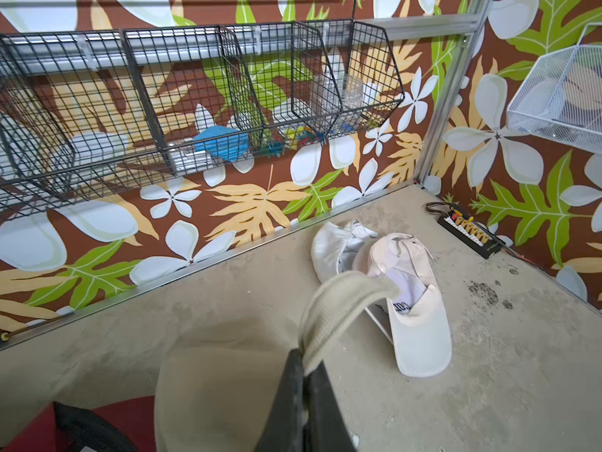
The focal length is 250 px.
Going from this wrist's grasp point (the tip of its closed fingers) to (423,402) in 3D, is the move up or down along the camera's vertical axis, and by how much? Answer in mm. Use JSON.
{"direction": "down", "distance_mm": 202}

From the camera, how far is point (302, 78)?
1.487 feet

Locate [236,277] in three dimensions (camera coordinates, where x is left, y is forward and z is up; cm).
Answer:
(13.6, 54.3, -10.2)

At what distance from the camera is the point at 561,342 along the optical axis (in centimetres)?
44.5

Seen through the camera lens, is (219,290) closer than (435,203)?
Yes

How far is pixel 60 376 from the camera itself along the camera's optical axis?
0.412m

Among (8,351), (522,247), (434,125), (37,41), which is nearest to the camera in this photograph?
(37,41)

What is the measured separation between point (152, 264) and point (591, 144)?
0.804m

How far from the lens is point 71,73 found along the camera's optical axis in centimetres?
31.5

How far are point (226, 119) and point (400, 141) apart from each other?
1.603ft

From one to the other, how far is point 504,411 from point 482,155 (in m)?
0.541

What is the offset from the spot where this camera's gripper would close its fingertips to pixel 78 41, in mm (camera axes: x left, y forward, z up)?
(246, 184, 238)

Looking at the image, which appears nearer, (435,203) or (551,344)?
(551,344)

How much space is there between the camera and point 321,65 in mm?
460

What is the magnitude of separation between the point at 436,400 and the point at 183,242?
53.2 centimetres

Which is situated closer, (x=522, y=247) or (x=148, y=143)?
(x=148, y=143)

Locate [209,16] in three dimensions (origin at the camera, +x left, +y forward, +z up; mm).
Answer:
(125, 344, 268)

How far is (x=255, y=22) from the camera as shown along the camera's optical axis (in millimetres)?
374

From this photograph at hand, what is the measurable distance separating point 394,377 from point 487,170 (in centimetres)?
55.4

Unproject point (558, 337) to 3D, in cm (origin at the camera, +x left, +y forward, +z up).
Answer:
(-47.0, 45.2, -18.9)

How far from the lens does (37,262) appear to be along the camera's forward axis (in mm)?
430

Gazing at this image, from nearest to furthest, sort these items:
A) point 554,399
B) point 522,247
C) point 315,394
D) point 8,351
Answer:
point 315,394
point 554,399
point 8,351
point 522,247

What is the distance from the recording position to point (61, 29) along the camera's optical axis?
290 mm

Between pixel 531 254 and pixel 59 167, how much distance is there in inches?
37.84

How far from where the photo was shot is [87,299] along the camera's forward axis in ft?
1.691

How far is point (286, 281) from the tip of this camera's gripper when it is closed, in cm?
44.4

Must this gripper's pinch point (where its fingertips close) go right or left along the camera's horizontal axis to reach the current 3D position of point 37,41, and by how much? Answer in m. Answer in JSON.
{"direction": "left", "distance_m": 0.278}
